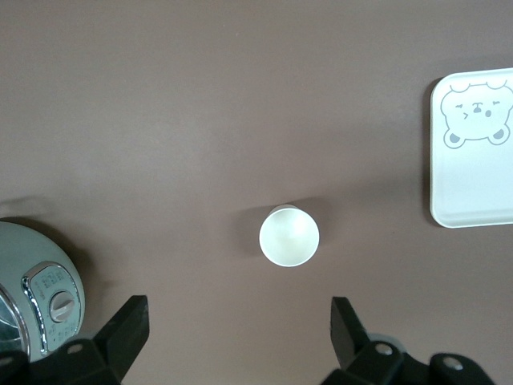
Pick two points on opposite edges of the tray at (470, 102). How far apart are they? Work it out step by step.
Actual size ≈ 22.1 cm
Opposite edges: (471, 72), (471, 225)
Size in the image = 225 − 72 = 153 px
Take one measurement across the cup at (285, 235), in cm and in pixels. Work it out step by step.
Actual size ≈ 7.5 cm
Opposite edges: (264, 223), (314, 251)
Size in the image = √((314 − 264)² + (251 − 223)²) = 57 px
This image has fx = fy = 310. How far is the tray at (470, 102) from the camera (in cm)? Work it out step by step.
Depth = focal length × actual size / size in the image = 310 × 22.1 / 153 = 44.8 cm
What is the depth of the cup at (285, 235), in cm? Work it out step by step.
Depth = focal length × actual size / size in the image = 310 × 7.5 / 57 = 40.8 cm
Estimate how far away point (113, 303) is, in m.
0.513
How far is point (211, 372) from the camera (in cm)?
52.8
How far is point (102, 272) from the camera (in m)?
0.505
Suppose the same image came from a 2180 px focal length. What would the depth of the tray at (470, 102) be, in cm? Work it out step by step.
Depth = focal length × actual size / size in the image = 2180 × 22.1 / 153 = 314.9 cm
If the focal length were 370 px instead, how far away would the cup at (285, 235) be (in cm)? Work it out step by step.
Depth = focal length × actual size / size in the image = 370 × 7.5 / 57 = 48.7 cm
